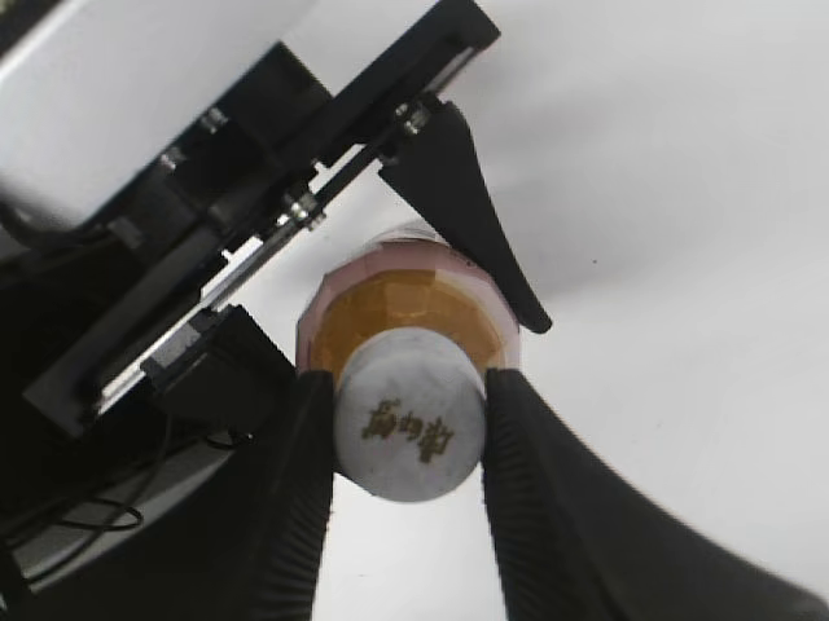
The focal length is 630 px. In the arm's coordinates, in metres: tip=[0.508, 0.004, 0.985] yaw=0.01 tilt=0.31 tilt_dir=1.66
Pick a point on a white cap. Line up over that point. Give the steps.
White cap: pixel (411, 414)
Spot straight below the gripper: (411, 419)
Error right in the picture ~ -0.001 m
Error up in the picture ~ 0.003 m
Picture right, in the arm's axes = (cos(yaw), sin(yaw)) = (cos(0.01), sin(0.01)) = (1.000, 0.010)
Picture up, in the arm's axes = (-sin(yaw), cos(yaw)) = (-0.010, 1.000)
Move = error right * picture right + error up * picture up = -0.001 * (1.000, 0.010) + 0.003 * (-0.010, 1.000) = (-0.001, 0.003) m
Goal = tip + move = (0.508, 0.004) + (-0.001, 0.003) = (0.507, 0.007) m
Length of the move = sqrt((-0.001)**2 + 0.003**2) = 0.003 m
Already lined up (within 0.02 m)? 0.003 < 0.02, so yes
